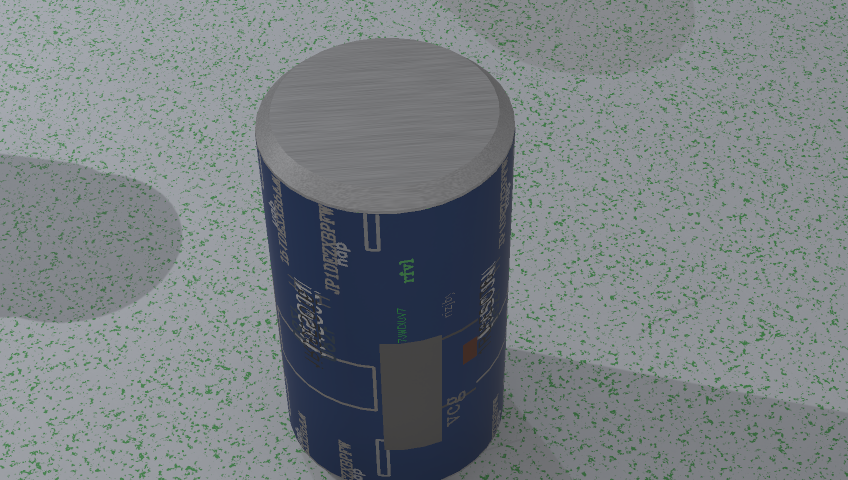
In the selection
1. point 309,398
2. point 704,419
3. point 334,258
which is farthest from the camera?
point 704,419

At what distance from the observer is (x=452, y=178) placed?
0.359m

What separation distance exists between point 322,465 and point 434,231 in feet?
0.356

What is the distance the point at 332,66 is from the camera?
1.274 ft

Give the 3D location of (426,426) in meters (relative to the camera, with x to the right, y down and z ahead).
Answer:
(0.001, 0.052, 0.418)

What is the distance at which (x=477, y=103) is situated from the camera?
377 millimetres

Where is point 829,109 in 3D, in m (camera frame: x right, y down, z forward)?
(0.152, -0.049, 0.561)

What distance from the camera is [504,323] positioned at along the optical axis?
421mm

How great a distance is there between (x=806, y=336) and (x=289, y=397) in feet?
0.556

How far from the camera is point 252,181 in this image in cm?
53.7

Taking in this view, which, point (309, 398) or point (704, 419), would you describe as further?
point (704, 419)

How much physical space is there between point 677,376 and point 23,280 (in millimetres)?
219

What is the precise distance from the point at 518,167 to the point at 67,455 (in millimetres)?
191

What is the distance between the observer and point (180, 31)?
0.599 metres

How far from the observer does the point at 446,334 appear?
0.393 meters

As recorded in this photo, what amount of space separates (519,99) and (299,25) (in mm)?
98

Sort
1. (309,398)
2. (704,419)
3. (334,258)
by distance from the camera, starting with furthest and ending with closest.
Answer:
1. (704,419)
2. (309,398)
3. (334,258)

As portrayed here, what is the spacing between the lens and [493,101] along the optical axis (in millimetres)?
378

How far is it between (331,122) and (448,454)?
11.3 centimetres

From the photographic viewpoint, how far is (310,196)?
0.360m

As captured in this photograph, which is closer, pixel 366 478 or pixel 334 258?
pixel 334 258

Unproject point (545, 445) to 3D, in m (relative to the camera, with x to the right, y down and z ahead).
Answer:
(0.037, 0.062, 0.453)
